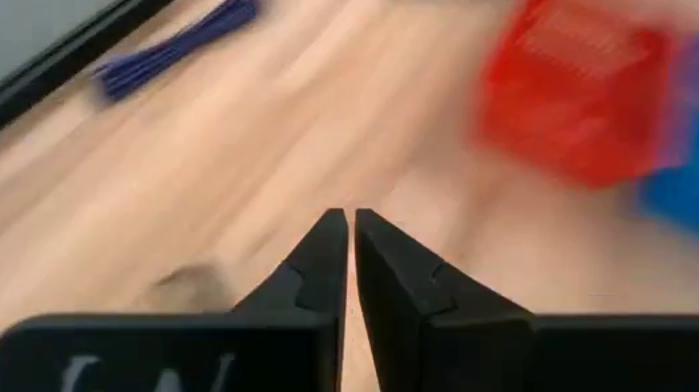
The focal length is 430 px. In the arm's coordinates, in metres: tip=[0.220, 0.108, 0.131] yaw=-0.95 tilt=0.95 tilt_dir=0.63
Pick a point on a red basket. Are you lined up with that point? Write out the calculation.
Red basket: at (570, 80)
Where the gripper would land if it went straight down: (336, 346)
Error right in the picture: about 0.184 m
Error up in the picture: about 0.188 m
Picture right, in the arm's axes = (cos(yaw), sin(yaw)) = (cos(-0.95), sin(-0.95)) = (0.582, -0.813)
Picture up, in the arm's axes = (-sin(yaw), cos(yaw)) = (0.813, 0.582)
Move = error right * picture right + error up * picture up = 0.184 * (0.582, -0.813) + 0.188 * (0.813, 0.582) = (0.260, -0.040) m
Goal = tip + move = (0.220, 0.108) + (0.260, -0.040) = (0.480, 0.068) m
Distance to move = sqrt(0.260^2 + (-0.040)^2) = 0.263 m
Lined up (within 0.02 m)? 0.263 >= 0.02, so no
